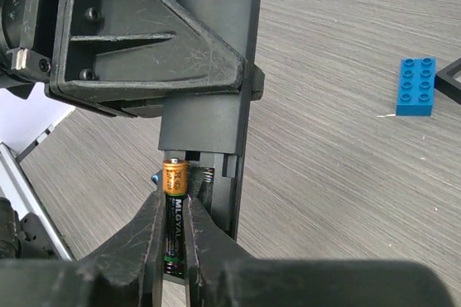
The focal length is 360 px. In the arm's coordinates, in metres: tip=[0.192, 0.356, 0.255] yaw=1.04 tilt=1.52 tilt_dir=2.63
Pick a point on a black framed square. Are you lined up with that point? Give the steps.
Black framed square: at (458, 78)
Going straight down, the gripper lands at: (174, 204)
Gap right in the picture ~ 0.219 m
Gap up in the picture ~ 0.216 m
Picture right, in the arm's axes = (cos(yaw), sin(yaw)) = (cos(1.04), sin(1.04)) = (0.506, 0.862)
Picture up, in the arm's axes = (-sin(yaw), cos(yaw)) = (-0.862, 0.506)
Move = gap right * picture right + gap up * picture up = 0.219 * (0.506, 0.862) + 0.216 * (-0.862, 0.506) = (-0.075, 0.298) m
New position = tip + move = (0.192, 0.356) + (-0.075, 0.298) = (0.117, 0.654) m
Length of the move = sqrt((-0.075)**2 + 0.298**2) = 0.307 m
Lined up (within 0.02 m)? 0.307 >= 0.02, so no
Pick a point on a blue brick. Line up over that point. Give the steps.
Blue brick: at (417, 74)
Going straight down, the gripper lands at: (174, 204)
Gap right in the picture ~ 0.182 m
Gap up in the picture ~ 0.227 m
Picture right, in the arm's axes = (cos(yaw), sin(yaw)) = (cos(1.04), sin(1.04)) = (0.506, 0.862)
Picture up, in the arm's axes = (-sin(yaw), cos(yaw)) = (-0.862, 0.506)
Move = gap right * picture right + gap up * picture up = 0.182 * (0.506, 0.862) + 0.227 * (-0.862, 0.506) = (-0.104, 0.272) m
New position = tip + move = (0.192, 0.356) + (-0.104, 0.272) = (0.088, 0.628) m
Length of the move = sqrt((-0.104)**2 + 0.272**2) = 0.291 m
Lined up already (within 0.02 m)? 0.291 >= 0.02, so no
